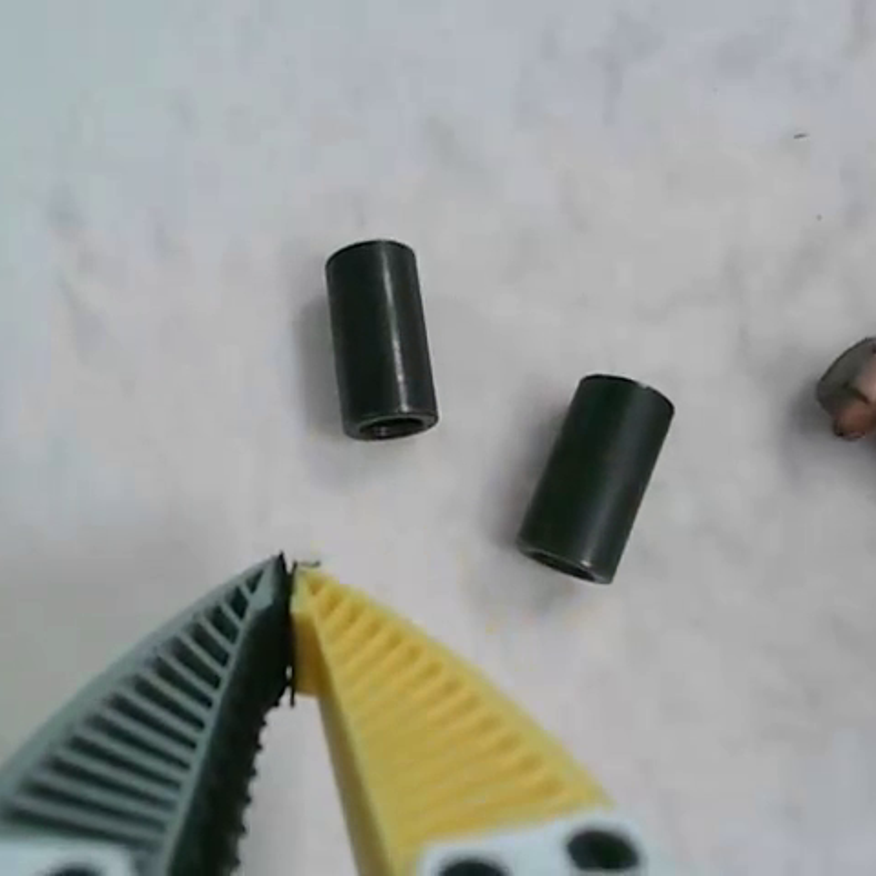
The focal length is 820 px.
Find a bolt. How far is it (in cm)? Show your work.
Pixel: (869, 385)
Edges: (868, 338), (868, 433)
Size in pixels = 433 − 338 = 95 px
Physical size ≈ 1.8 cm
Depth = focal length × physical size ÷ size in pixels = 820 × 1.8 ÷ 95 = 15.5 cm
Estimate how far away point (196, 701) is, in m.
0.100
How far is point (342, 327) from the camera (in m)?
0.159
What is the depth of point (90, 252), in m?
0.182
